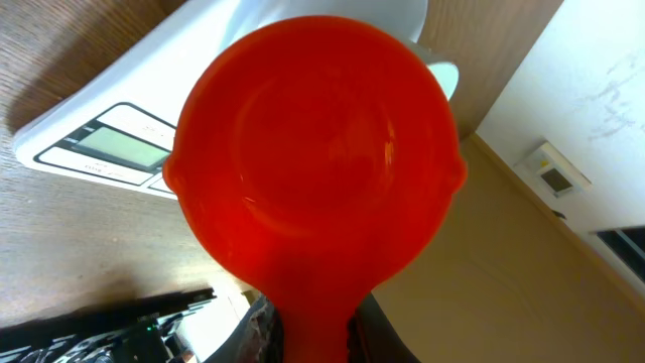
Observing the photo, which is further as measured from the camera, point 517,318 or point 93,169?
point 517,318

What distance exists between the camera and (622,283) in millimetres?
779

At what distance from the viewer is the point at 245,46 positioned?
0.079 metres

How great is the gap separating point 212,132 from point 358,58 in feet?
0.138

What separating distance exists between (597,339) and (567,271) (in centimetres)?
15.6

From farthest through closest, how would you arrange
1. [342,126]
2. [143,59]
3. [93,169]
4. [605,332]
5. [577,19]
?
1. [605,332]
2. [577,19]
3. [93,169]
4. [143,59]
5. [342,126]

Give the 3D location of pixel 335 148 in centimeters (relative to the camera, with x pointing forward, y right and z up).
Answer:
(9.4, 0.3, 0.9)

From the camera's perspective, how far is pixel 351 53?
8.4 centimetres

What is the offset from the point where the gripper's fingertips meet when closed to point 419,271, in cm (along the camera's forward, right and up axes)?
(73.6, 24.7, -19.5)

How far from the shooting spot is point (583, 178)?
2.194 ft

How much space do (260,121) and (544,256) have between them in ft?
3.098

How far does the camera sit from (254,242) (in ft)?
0.296

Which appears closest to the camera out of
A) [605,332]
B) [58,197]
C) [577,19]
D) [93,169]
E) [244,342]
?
[244,342]

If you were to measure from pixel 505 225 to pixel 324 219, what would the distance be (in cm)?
88.9

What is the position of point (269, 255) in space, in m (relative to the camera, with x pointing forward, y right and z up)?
(0.090, -0.015, -0.020)

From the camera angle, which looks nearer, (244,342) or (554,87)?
(244,342)

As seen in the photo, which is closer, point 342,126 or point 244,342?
point 244,342

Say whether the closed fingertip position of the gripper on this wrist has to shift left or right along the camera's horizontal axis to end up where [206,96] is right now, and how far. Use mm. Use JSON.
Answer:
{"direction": "left", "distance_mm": 28}

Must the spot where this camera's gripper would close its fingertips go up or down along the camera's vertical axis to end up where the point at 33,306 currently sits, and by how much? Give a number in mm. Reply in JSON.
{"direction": "down", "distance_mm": 79}

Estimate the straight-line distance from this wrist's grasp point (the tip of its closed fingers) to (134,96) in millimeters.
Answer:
124

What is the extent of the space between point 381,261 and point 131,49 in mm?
137

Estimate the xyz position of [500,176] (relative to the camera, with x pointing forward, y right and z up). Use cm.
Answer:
(88.0, 47.9, 1.4)

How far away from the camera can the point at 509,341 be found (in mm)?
770

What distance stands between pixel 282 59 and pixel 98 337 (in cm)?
44.8

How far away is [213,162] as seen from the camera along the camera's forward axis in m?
0.086

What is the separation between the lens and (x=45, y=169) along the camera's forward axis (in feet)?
0.525

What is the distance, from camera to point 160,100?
158 mm
